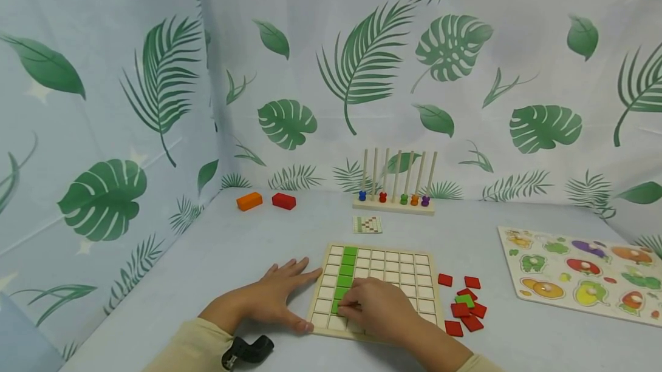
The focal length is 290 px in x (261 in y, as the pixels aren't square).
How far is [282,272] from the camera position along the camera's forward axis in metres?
0.550

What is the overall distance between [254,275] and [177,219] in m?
0.234

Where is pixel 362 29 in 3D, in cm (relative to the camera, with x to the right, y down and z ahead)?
(6.2, -34.5, 58.0)

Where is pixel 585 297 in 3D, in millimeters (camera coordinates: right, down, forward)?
(448, 217, 508)

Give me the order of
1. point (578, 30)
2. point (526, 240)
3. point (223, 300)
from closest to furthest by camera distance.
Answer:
point (223, 300)
point (578, 30)
point (526, 240)

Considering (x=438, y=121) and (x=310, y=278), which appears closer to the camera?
(x=310, y=278)

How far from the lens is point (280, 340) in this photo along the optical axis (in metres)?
0.447

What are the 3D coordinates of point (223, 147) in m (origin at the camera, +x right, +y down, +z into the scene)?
(-0.289, -0.116, 0.794)

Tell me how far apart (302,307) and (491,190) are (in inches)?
23.03

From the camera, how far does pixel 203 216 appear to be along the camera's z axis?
75.0 centimetres

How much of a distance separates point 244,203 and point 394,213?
387 mm

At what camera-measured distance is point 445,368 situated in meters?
0.347

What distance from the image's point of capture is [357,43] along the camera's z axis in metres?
0.599

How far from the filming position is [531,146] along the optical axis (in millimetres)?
685

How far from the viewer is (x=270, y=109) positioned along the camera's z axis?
70.0 cm

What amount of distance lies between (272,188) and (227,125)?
22.8cm

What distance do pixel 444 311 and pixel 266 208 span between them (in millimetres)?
488

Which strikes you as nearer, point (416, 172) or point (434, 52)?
point (434, 52)

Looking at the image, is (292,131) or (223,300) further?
(292,131)

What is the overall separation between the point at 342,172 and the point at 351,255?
27.5cm

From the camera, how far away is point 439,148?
70.4 cm

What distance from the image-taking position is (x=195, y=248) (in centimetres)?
64.7

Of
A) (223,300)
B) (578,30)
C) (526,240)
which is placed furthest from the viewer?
(526,240)
